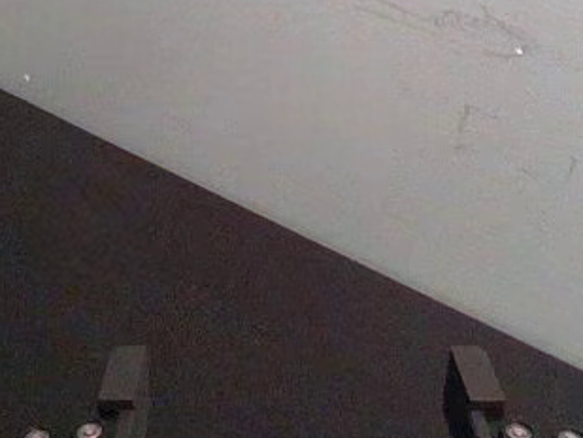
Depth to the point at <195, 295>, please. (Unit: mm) 369 mm
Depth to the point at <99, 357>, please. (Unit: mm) 317 mm
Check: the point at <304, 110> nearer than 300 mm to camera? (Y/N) N
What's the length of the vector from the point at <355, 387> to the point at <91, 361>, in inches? 4.9 in
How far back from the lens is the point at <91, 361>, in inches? 12.4 in
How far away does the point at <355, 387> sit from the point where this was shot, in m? 0.361 m
